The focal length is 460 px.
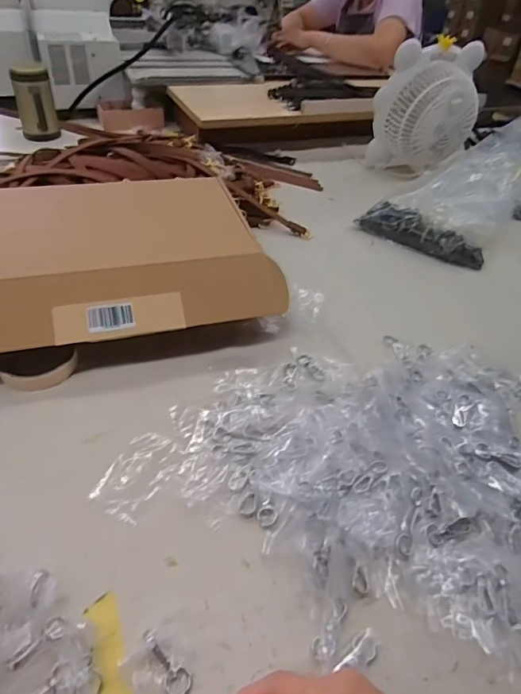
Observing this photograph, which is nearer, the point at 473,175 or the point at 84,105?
the point at 473,175

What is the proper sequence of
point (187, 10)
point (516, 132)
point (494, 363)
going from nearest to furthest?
point (494, 363), point (516, 132), point (187, 10)

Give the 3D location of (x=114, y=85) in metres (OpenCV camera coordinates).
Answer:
(-0.406, -0.728, 1.275)

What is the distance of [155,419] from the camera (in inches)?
18.69

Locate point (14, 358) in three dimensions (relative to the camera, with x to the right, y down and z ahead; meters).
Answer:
(-0.269, 0.013, 0.501)

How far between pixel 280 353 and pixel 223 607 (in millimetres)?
292

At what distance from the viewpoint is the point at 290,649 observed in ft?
1.084

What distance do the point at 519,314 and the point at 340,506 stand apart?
1.620 ft

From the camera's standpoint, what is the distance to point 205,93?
3.924 ft

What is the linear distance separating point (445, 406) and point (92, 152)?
0.716m

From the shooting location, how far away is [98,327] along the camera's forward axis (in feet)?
1.652

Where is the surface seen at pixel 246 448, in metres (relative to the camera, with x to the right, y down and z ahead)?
(-0.014, 0.100, 0.451)

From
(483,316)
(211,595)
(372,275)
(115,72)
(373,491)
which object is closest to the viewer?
(211,595)

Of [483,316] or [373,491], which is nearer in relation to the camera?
[373,491]

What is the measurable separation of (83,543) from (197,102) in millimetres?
1121

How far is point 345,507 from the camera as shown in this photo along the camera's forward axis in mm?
394

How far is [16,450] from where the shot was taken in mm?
444

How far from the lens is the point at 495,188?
0.863 meters

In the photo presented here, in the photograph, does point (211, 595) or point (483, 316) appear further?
point (483, 316)

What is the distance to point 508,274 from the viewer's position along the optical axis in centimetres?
79.7

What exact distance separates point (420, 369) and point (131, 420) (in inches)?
13.55

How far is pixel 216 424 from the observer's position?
46.8cm

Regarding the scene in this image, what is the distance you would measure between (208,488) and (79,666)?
15.7 centimetres
